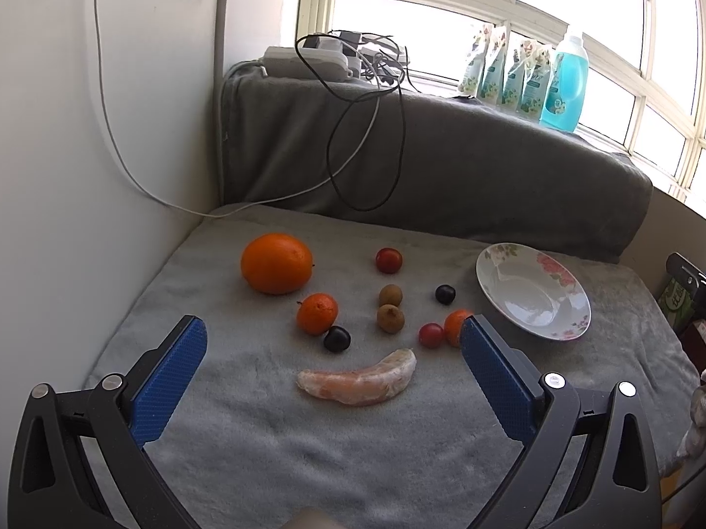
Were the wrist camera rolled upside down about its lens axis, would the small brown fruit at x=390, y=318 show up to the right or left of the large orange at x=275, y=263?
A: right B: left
B
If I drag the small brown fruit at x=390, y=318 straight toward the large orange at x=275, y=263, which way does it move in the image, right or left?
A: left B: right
A
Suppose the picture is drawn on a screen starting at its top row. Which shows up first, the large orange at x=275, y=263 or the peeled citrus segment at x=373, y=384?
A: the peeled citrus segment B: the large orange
B
